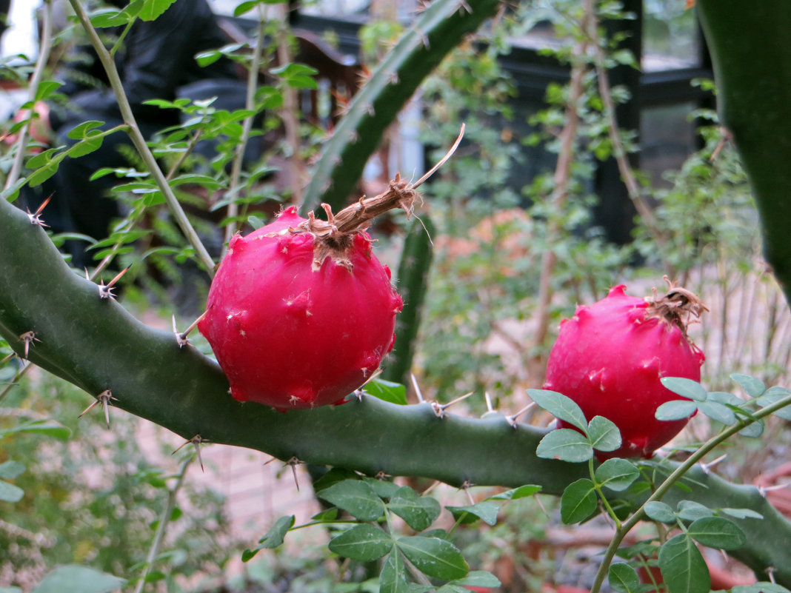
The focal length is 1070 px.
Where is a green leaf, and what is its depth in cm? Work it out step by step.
Position in the image: (434, 557)
Edges: (395, 540), (468, 571)
Size in the image = sqrt((468 - 395)^2 + (571 - 540)^2) = 79 px
Actual size: about 2.2 cm
Distance from the camera = focal length * actual size / size in the image = 1070 * 2.2 / 79 = 29.8 cm
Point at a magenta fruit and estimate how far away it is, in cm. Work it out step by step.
Position in the image: (301, 311)
Edges: (247, 399), (372, 198)
Size in the image = sqrt((372 - 247)^2 + (399 - 198)^2) = 237 px
Actual size: about 6.5 cm
Distance from the camera = focal length * actual size / size in the image = 1070 * 6.5 / 237 = 29.3 cm
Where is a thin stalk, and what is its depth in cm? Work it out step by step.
Position in the image: (246, 128)
Edges: (224, 254), (263, 9)
Size in the image = sqrt((263 - 224)^2 + (254 - 9)^2) = 248 px
Actual size: about 10.7 cm
Distance from the camera = focal length * actual size / size in the image = 1070 * 10.7 / 248 = 46.2 cm
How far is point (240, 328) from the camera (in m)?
0.292
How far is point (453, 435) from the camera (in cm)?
36.4
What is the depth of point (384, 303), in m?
0.301
